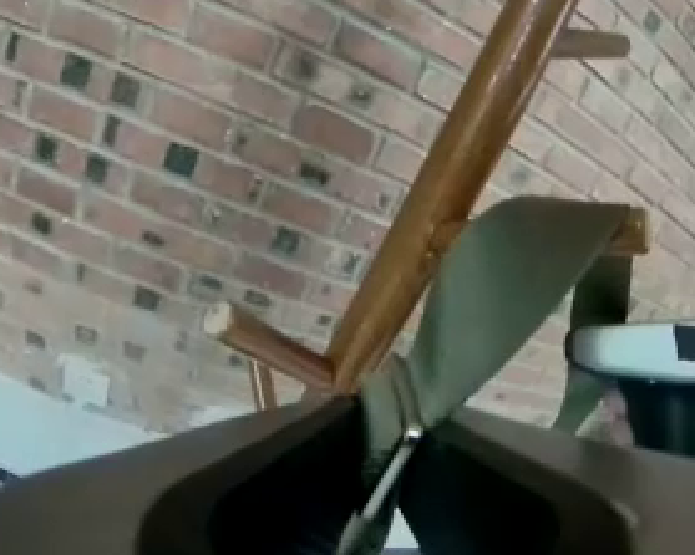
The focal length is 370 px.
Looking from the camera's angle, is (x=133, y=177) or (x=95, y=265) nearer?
(x=133, y=177)

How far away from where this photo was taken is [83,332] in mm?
588

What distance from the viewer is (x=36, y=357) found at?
1.987 ft

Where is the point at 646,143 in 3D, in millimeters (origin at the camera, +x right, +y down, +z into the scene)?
(532, -226, 522)

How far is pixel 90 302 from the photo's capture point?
1.839ft

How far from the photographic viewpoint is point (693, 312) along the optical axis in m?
0.77

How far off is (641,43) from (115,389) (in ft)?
3.65

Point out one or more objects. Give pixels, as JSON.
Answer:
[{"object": "strap", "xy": [509, 299]}]

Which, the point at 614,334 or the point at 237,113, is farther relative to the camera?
the point at 237,113

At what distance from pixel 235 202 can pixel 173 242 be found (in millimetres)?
115

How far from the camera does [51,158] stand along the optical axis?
441 mm

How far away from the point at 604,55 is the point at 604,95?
0.43 meters

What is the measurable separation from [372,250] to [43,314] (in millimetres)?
573

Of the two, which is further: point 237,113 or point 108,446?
point 108,446

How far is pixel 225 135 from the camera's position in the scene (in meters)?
0.46

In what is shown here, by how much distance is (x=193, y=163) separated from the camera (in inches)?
18.58

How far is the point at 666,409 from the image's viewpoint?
159mm

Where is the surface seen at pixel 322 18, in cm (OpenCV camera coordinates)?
(-3.6, -31.8, 39.7)
